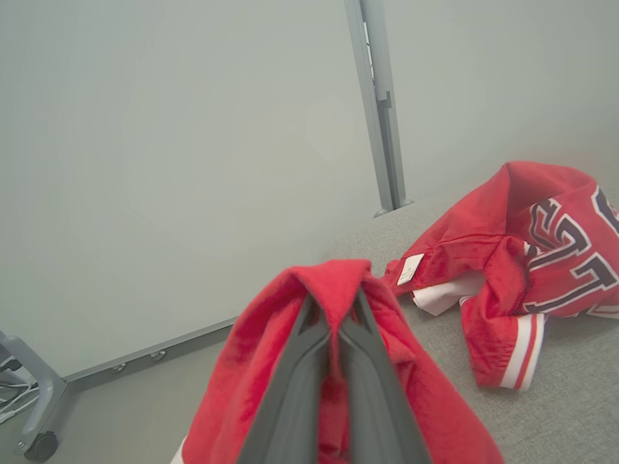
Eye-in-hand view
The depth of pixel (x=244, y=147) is 0.690m.
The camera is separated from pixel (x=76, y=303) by 0.745m.
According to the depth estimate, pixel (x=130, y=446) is 0.663m from the camera.
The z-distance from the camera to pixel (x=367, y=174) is 0.765m.
